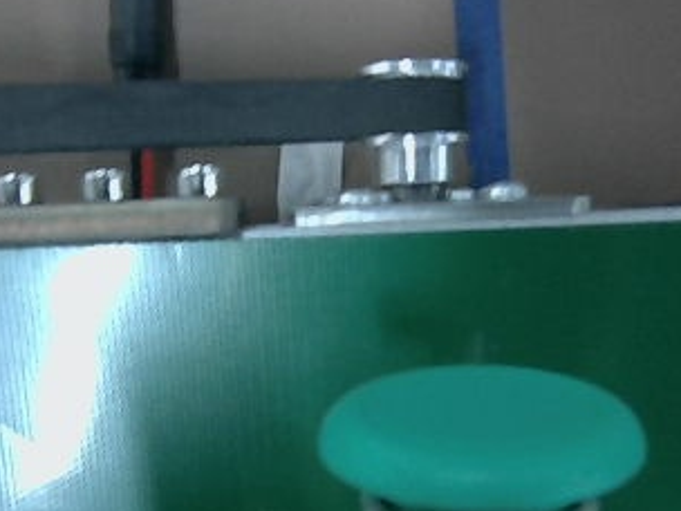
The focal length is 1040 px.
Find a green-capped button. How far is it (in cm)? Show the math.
Pixel: (487, 447)
Edges: (319, 444), (644, 444)
Span in pixels = 644 - 319 = 325 px
Physical span ≈ 4.2 cm
Distance = focal length · physical span / span in pixels = 1040 · 4.2 / 325 = 13.4 cm
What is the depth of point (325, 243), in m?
0.16
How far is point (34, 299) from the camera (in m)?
0.16
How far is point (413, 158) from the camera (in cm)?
18.9
